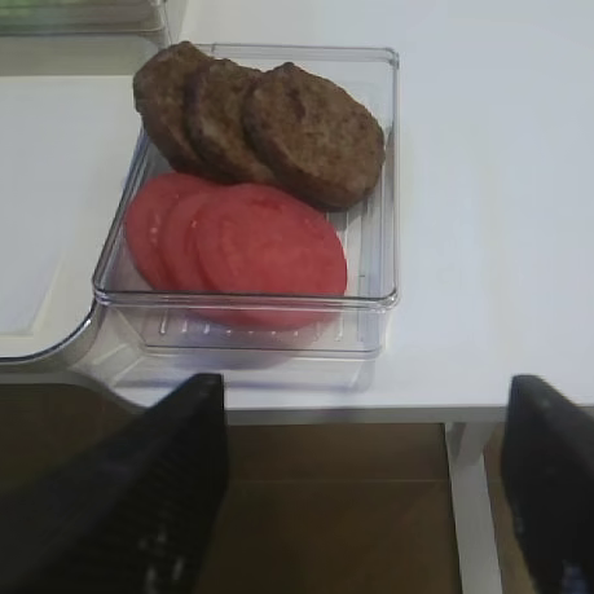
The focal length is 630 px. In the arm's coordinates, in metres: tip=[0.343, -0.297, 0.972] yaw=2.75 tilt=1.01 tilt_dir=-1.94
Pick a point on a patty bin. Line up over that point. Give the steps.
Patty bin: pixel (385, 194)
Spot straight below the gripper: (378, 591)
Gap right in the image ≈ 0.006 m
Gap up in the image ≈ 0.217 m
Image right, in the arm's axes = (cos(yaw), sin(yaw)) = (cos(2.75), sin(2.75)) = (-0.924, 0.382)
Image up, in the arm's axes = (-sin(yaw), cos(yaw)) = (-0.382, -0.924)
Move = gap right × image right + gap up × image up = 0.006 × (-0.924, 0.382) + 0.217 × (-0.382, -0.924) = (-0.088, -0.198) m
New position = tip + move = (0.343, -0.297) + (-0.088, -0.198) = (0.255, -0.495) m
Length of the move = √((-0.088)² + (-0.198)²) = 0.217 m
Lined up before the move (within 0.02 m)? 0.217 ≥ 0.02, so no
